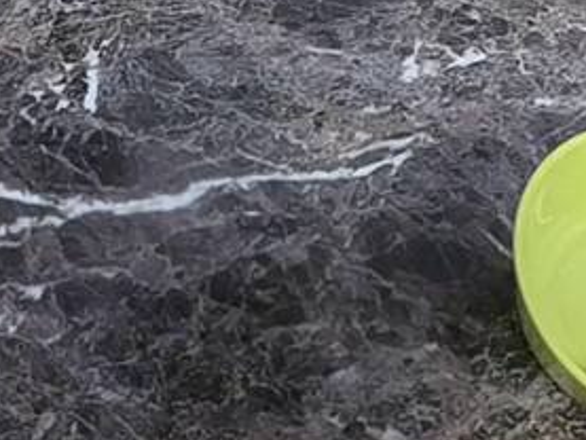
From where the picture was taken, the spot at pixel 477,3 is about 34.9 cm away.
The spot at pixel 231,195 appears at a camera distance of 29.7 cm.
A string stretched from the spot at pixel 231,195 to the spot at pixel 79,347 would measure 8.7 cm.
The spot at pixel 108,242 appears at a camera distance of 28.9 cm.
